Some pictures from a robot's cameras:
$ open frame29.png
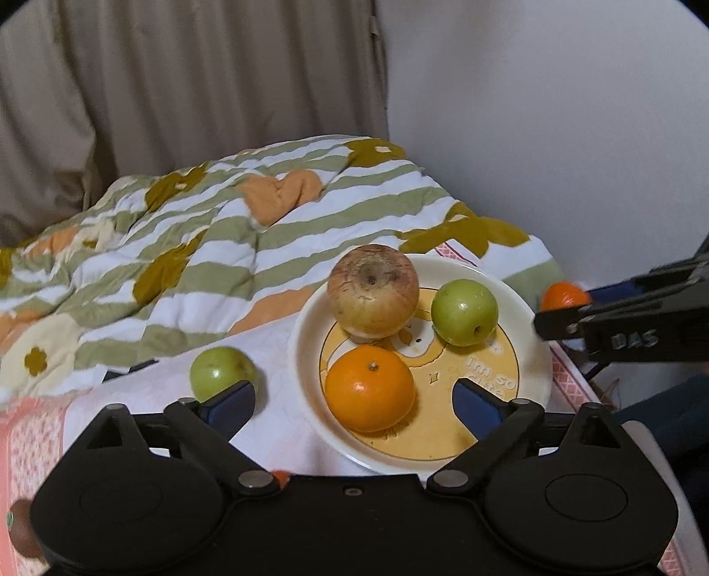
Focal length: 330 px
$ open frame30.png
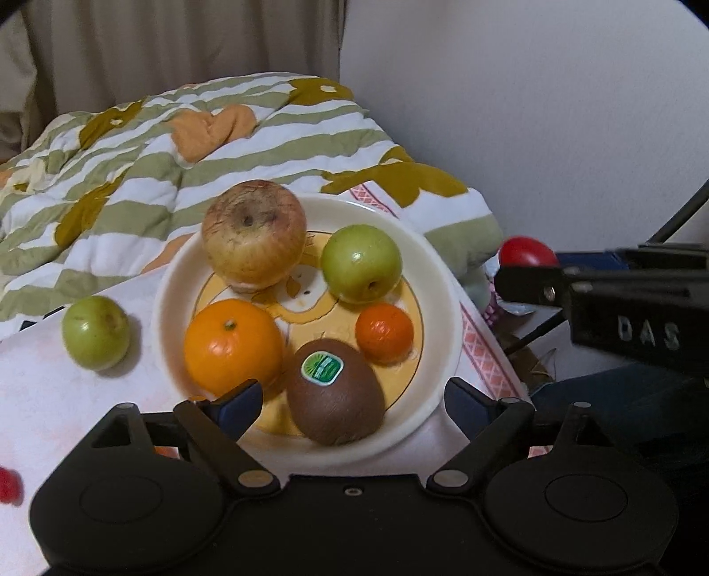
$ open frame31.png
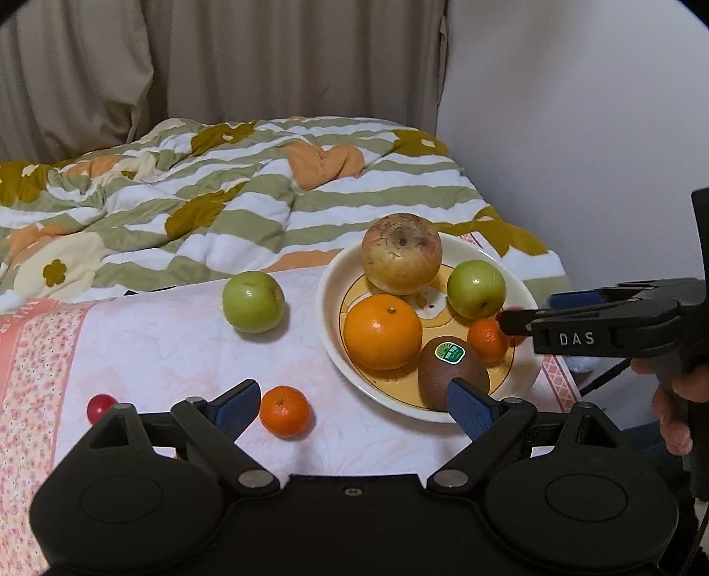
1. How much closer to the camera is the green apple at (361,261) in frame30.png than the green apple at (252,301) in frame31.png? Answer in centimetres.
5 cm
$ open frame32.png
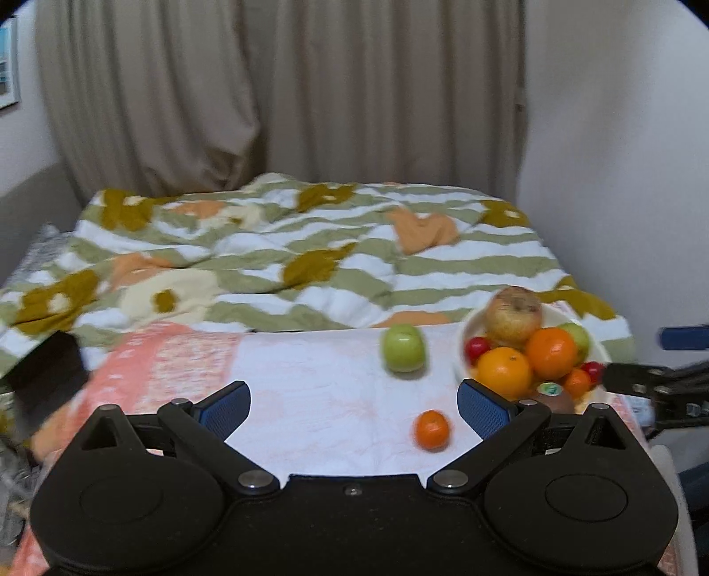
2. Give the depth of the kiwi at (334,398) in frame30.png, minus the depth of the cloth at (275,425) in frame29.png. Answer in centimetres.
-7 cm
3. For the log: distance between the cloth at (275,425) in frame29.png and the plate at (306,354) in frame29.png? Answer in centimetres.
6 cm
